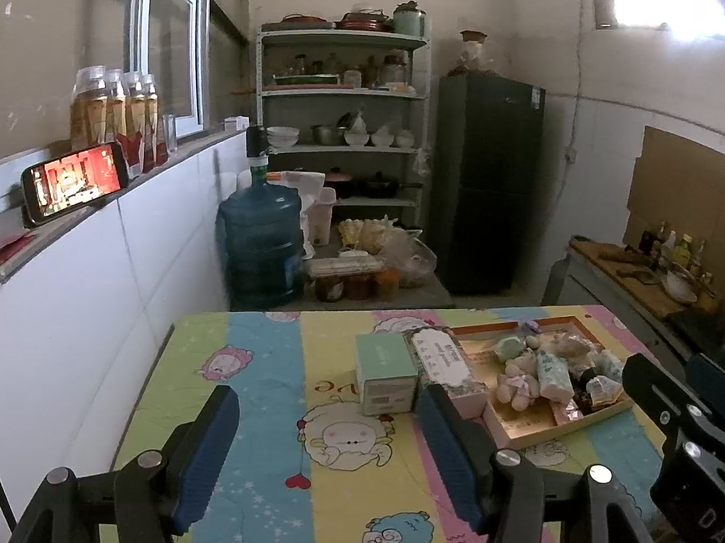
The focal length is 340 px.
Relative to the pink plush toy at (515, 386), how far left/right, up/down and forward/back is the patterned tissue box at (450, 365), using the camera's directions?
a. right by 9.8 centimeters, down by 3.4 centimeters and forward by 0.4 centimeters
b. right by 9.8 centimeters, up by 3.4 centimeters and forward by 0.4 centimeters
c. left by 9.8 centimeters, up by 3.4 centimeters and forward by 0.4 centimeters
d. left by 9.8 centimeters, down by 3.4 centimeters and forward by 0.4 centimeters
Answer: c
In the wrist camera image, does the lit phone need to be moved right or left to be at the dark fridge at (492, 187)?
a. left
b. right
Answer: b
The pale green box at (383, 373) stays put; if you carried the pink plush toy there, would you move it right or left across the image?
a. right
b. left
Answer: b
Suppose the patterned tissue box at (450, 365) doesn't move. Would the dark fridge at (492, 187) have to travel farther from the camera or closer to the camera to reach it?
a. closer
b. farther
Answer: a
To get to the dark fridge at (492, 187), which way along the depth axis does the pale green box at (383, 373) move, closer to the camera or farther from it?
a. closer
b. farther
Answer: b
Would a robot that picked up the lit phone and carried it to the dark fridge at (492, 187) need to move it farther from the camera or closer to the camera?
a. farther
b. closer
Answer: a
